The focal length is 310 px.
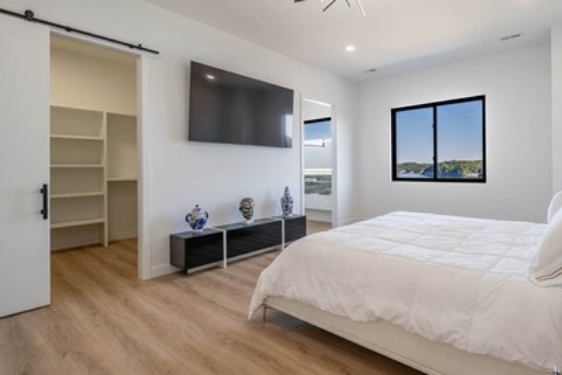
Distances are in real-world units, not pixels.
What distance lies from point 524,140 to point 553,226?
3.43 meters

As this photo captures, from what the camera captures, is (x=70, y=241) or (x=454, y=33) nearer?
(x=454, y=33)

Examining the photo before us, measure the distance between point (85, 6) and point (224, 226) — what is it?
2.62m

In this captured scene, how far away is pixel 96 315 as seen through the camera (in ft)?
9.32

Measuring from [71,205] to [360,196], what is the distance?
4.64 m

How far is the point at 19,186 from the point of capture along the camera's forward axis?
2.94 meters

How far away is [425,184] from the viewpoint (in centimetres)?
500

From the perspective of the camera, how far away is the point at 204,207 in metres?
4.03

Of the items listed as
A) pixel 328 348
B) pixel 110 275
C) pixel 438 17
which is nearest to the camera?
pixel 328 348

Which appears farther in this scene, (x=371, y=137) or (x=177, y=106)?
(x=371, y=137)

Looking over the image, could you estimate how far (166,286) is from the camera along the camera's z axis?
338cm

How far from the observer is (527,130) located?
377cm

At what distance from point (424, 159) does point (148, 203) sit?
4247 mm

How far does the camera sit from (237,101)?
4095 mm

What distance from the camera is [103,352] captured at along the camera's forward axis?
2298 millimetres

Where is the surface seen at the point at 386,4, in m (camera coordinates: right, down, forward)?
(1.12, -1.92, 2.93)

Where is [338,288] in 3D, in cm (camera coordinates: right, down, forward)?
(39, 62, 193)

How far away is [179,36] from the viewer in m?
3.71

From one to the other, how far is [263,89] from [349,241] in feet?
9.50

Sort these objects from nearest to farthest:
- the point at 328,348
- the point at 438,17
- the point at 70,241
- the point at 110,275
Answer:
the point at 328,348, the point at 438,17, the point at 110,275, the point at 70,241

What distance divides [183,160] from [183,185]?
286 mm

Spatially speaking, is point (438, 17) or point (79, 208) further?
point (79, 208)

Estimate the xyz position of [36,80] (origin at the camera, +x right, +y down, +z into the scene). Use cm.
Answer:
(-194, -91, 294)
